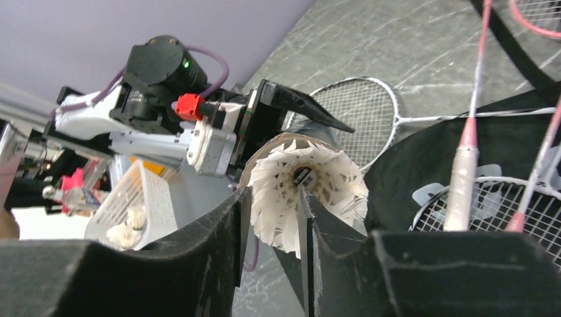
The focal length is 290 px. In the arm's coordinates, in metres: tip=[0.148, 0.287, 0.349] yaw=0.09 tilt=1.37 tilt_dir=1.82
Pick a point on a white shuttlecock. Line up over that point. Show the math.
White shuttlecock: at (314, 166)
Where the gripper would land: (434, 253)
Offset right in the picture: about 0.010 m, ignoring height (the point only appears left of the landing spot because of the viewpoint)
Offset up in the picture: about 0.020 m
Picture right, in the arm's axes = (cos(yaw), sin(yaw)) = (cos(0.09), sin(0.09)) = (0.996, 0.090)
Picture up, in the arm's axes = (-sin(yaw), cos(yaw)) = (-0.090, 0.996)
Move = offset right * picture right + offset up * picture up = 0.010 * (0.996, 0.090) + 0.020 * (-0.090, 0.996) = (0.008, 0.021) m
New position = tip + move = (0.148, 0.287) + (0.008, 0.021) = (0.156, 0.308) m
Length of the move = sqrt(0.008^2 + 0.021^2) = 0.022 m
Lined up to begin with (within 0.02 m)? 0.022 >= 0.02, so no
